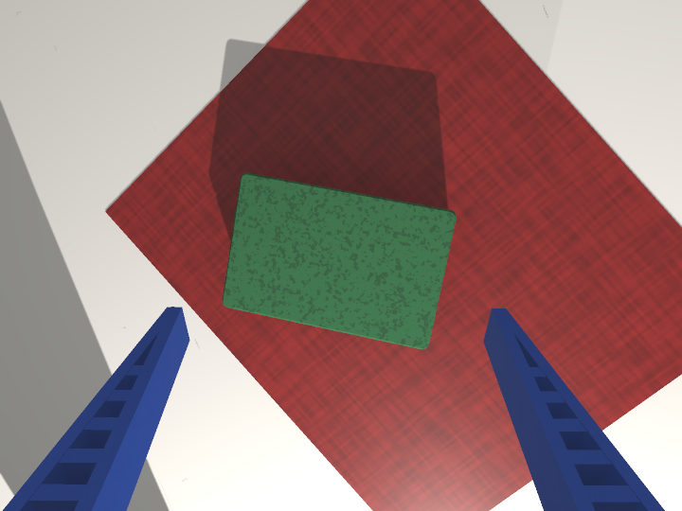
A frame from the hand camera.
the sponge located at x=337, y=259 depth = 0.242 meters.
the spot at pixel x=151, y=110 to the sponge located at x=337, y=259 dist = 0.155 meters.
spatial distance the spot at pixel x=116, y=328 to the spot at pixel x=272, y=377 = 0.109 meters.
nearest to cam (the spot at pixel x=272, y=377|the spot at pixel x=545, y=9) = The spot at pixel x=545, y=9.
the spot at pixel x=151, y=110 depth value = 0.287 meters.
